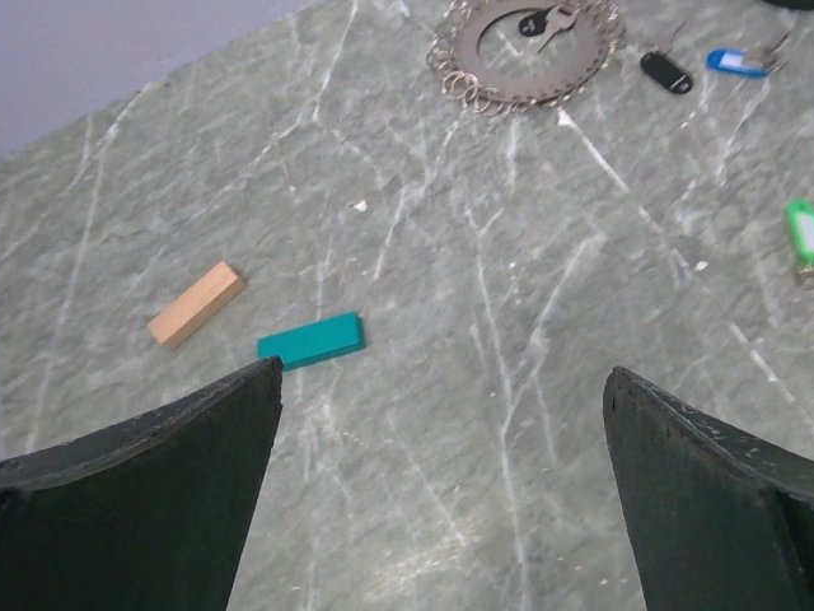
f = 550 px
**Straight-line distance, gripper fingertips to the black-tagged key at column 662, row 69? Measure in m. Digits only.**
0.393

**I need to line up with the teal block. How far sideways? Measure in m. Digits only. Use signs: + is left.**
0.091

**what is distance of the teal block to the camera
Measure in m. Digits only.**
0.388

